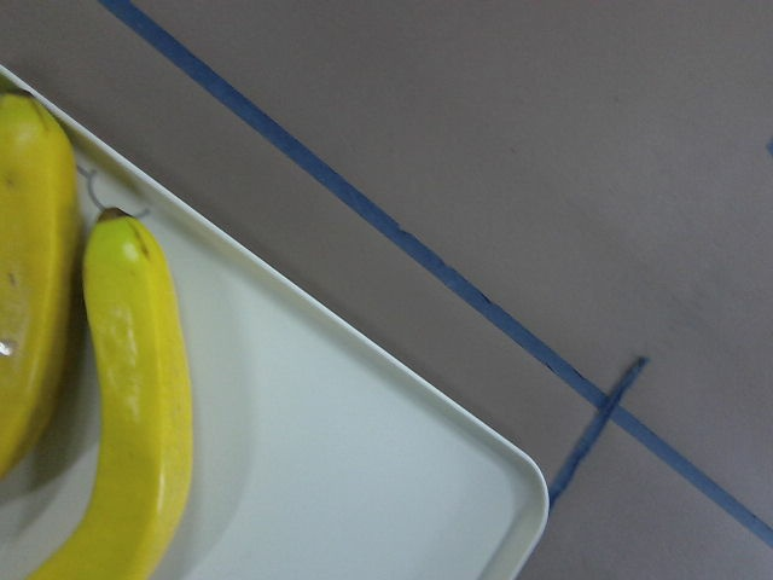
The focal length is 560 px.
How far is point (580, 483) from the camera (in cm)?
32.6
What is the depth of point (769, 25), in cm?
37.3
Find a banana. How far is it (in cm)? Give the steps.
Position in the image: (39, 199)
Edge pixels: (40, 104), (40, 434)
Apparent size = 434 - 104 = 330 px
Real size: about 13.6 cm
Depth = focal length * real size / apparent size = 560 * 13.6 / 330 = 23.1 cm
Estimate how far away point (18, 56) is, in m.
0.25
